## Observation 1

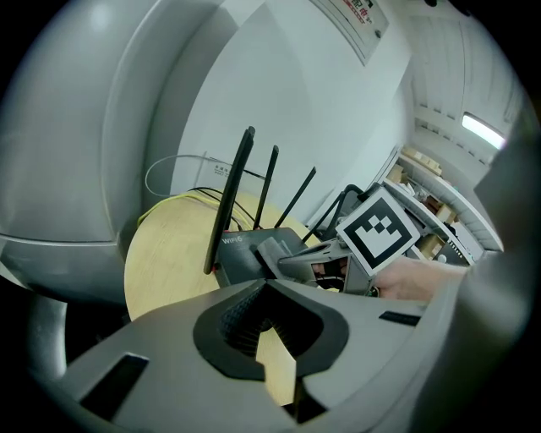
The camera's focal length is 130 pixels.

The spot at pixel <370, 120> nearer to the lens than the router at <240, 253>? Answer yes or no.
no

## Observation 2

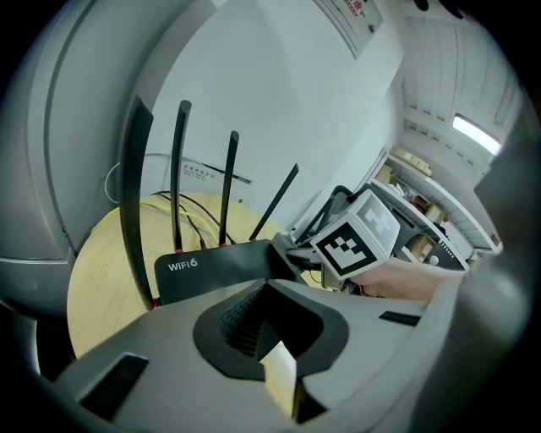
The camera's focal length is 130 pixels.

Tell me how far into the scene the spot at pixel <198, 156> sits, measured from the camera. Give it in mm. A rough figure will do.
~366 mm

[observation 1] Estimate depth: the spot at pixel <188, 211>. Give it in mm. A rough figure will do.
~286 mm

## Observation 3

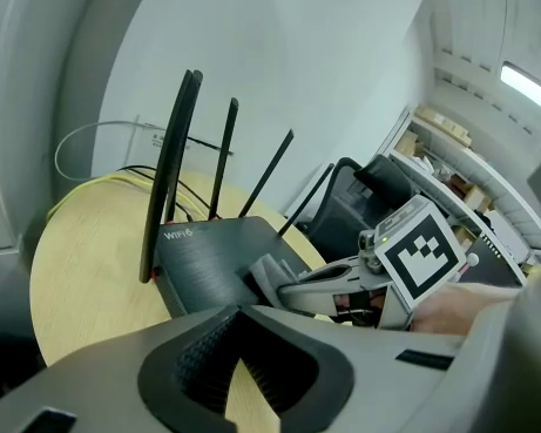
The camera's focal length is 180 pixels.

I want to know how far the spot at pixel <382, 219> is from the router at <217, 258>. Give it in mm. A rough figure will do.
~1011 mm

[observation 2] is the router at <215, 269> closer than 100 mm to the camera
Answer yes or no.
no

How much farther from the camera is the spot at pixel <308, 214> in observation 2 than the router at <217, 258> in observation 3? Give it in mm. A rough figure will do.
718 mm

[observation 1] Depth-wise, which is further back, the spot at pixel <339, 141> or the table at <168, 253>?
the spot at pixel <339, 141>

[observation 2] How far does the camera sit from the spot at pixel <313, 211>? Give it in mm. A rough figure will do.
~949 mm

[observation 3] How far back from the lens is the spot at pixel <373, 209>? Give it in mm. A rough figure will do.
~937 mm

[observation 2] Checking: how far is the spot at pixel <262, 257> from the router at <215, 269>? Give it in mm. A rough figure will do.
~103 mm

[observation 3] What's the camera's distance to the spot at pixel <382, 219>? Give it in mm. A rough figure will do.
~949 mm

